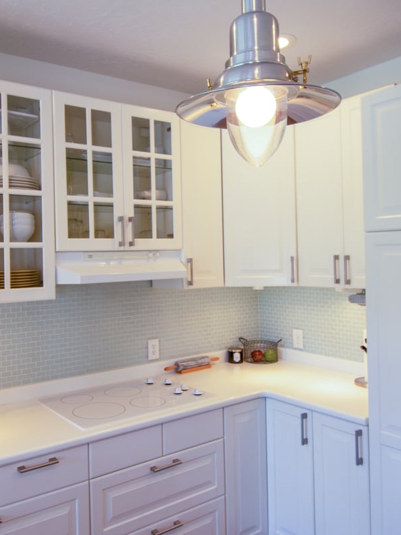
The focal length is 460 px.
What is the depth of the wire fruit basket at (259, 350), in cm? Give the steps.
Endpoints: (238, 339), (281, 340)
True size: about 28.1 cm
Size in pixels = sqrt((281 - 238)^2 + (340 - 339)^2) = 43 px
Depth = focal length * true size / size in pixels = 460 * 28.1 / 43 = 300.6 cm
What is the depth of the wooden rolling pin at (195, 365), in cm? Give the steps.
Endpoints: (163, 369), (219, 357)
True size: about 34.7 cm
Size in pixels = sqrt((219 - 163)^2 + (369 - 357)^2) = 57 px
Depth = focal length * true size / size in pixels = 460 * 34.7 / 57 = 280.0 cm
